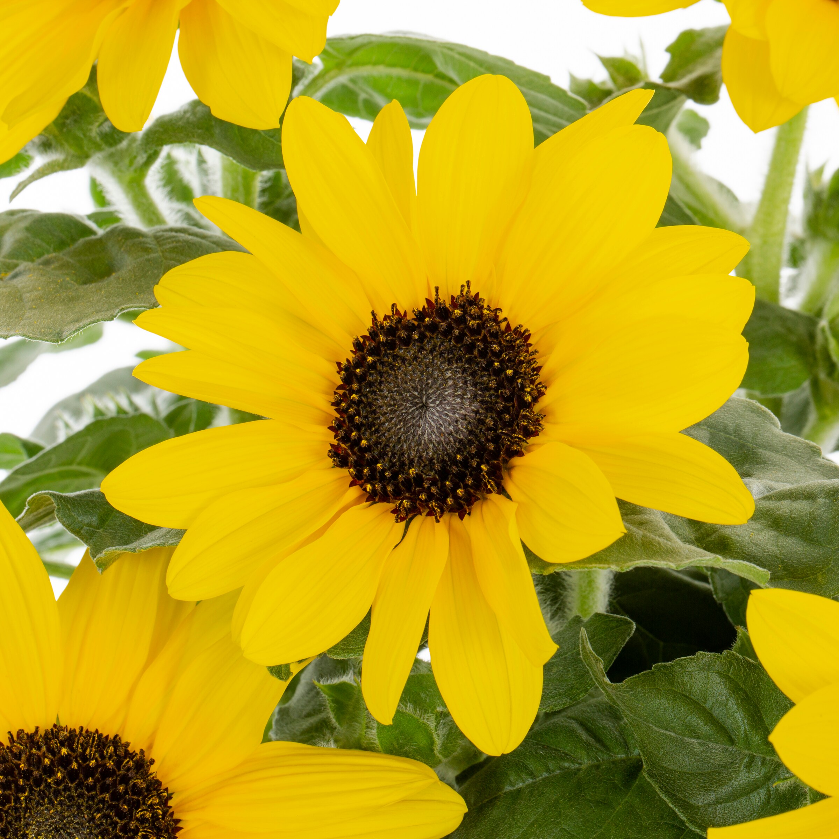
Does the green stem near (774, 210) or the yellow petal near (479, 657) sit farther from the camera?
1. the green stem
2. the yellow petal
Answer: 1. the green stem
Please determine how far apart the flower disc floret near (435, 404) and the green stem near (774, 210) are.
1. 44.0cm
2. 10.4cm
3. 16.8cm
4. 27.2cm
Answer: 2. 10.4cm
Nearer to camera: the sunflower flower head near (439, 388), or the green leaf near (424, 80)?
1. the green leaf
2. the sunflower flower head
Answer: 2. the sunflower flower head
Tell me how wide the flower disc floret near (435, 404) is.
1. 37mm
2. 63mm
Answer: 1. 37mm
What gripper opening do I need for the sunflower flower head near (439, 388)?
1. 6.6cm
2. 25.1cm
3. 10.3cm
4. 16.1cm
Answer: 3. 10.3cm
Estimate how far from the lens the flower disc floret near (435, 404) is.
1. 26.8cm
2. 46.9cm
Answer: 1. 26.8cm
